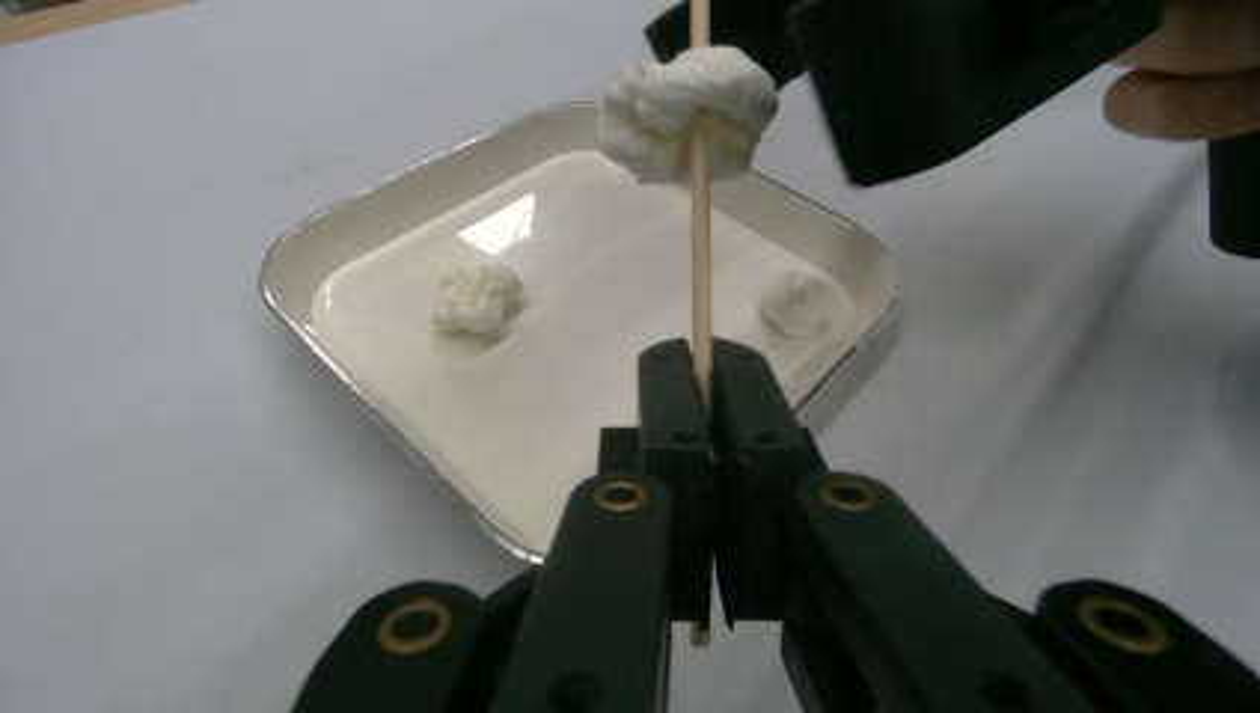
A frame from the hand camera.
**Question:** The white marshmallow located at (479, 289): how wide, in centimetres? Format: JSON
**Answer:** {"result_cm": 2.2}

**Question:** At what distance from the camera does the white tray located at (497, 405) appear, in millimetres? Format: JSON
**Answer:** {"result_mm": 177}

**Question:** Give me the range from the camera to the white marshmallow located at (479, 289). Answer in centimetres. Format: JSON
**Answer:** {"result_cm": 18.7}

